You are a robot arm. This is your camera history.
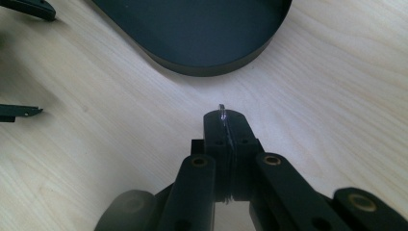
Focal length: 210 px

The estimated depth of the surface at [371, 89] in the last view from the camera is 189 mm.
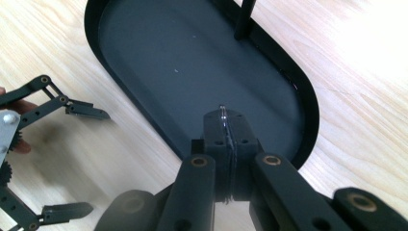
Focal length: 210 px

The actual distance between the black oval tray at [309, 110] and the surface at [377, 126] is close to 86 mm.
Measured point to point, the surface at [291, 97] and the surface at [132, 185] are 205 mm apart.
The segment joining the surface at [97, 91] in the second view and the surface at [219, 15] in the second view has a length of 174 mm.
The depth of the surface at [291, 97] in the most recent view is 240 mm.
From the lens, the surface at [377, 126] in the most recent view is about 237 mm away.
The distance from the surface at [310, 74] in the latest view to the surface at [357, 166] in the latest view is 116 mm.
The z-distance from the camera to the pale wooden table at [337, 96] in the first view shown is 189 mm.
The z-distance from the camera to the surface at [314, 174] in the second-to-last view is 183 mm.
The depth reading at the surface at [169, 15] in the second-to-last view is 204 mm.
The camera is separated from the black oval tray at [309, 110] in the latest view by 227 mm.
